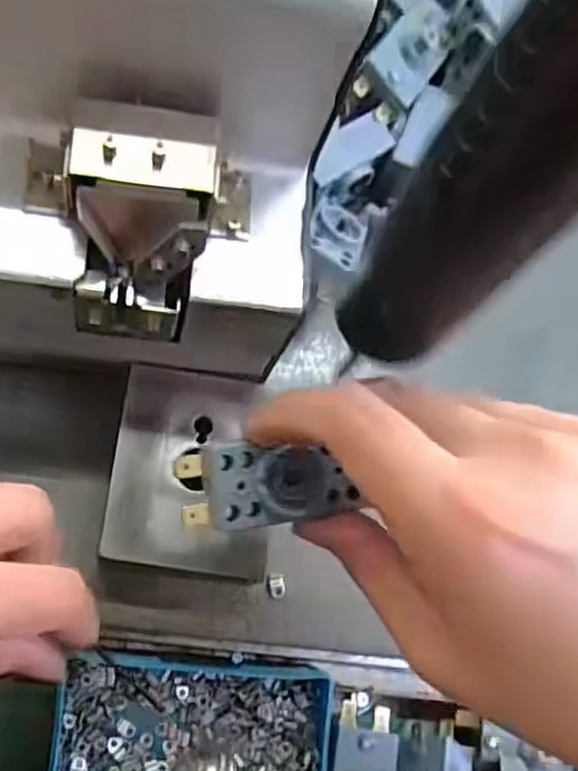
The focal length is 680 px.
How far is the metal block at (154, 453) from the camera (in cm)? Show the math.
Edge pixels: (184, 372), (184, 573)
Real size ≈ 8.3 cm
Size in pixels = 573 − 372 = 201 px
Depth = focal length × real size / size in pixels = 680 × 8.3 / 201 = 28.1 cm
